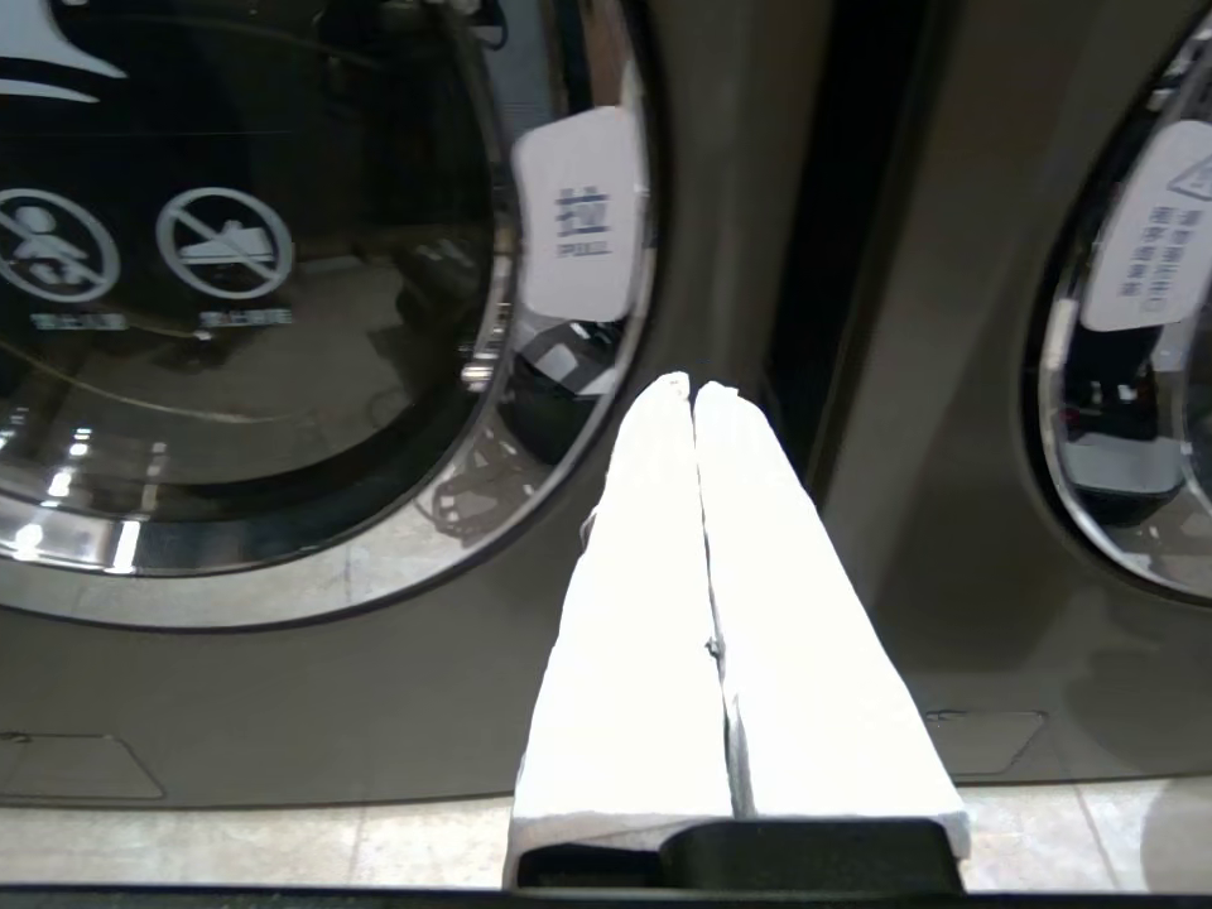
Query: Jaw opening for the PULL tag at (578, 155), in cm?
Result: 5.2 centimetres.
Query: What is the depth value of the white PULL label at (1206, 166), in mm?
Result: 343 millimetres.
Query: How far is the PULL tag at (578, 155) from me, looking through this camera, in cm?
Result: 33.8 centimetres.
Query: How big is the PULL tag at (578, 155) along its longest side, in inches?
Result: 3.6 inches.
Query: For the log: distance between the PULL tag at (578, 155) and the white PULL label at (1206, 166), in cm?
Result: 26.4 centimetres.
